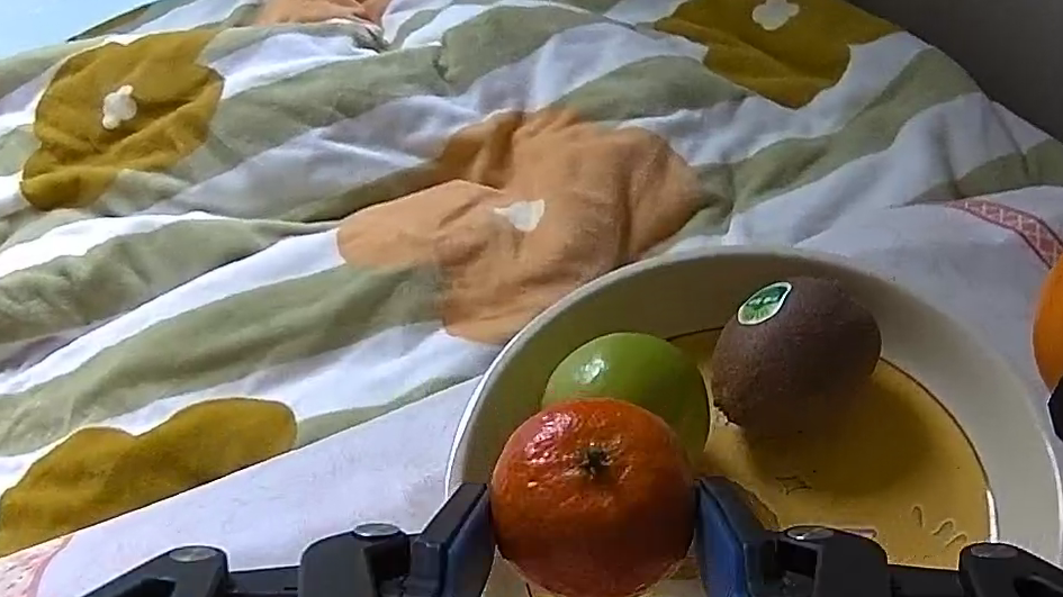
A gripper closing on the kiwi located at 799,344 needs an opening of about 4.8 cm.
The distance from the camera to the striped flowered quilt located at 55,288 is 62.7 cm.
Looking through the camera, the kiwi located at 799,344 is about 27.2 cm away.
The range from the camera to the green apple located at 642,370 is 25.8 cm.
